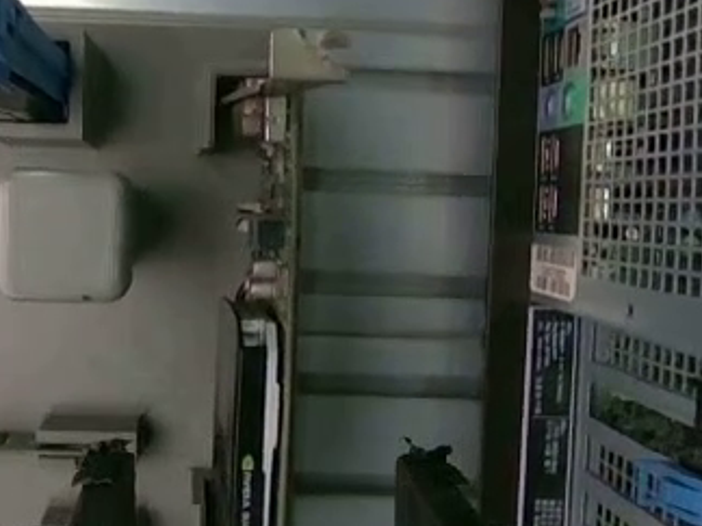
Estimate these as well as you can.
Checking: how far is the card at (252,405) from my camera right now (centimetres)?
25 centimetres
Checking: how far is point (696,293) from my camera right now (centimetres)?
23 centimetres
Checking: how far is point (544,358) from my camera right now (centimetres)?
33 centimetres
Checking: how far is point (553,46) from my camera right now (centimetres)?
31 centimetres
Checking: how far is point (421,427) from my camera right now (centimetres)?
35 centimetres
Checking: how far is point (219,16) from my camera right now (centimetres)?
32 centimetres
